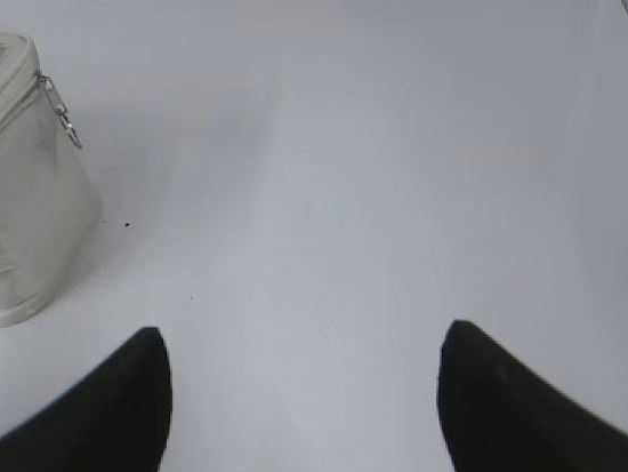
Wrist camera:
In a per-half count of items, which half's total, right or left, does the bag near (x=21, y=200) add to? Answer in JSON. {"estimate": "left"}
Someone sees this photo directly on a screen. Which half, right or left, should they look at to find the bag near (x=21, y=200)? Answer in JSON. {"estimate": "left"}
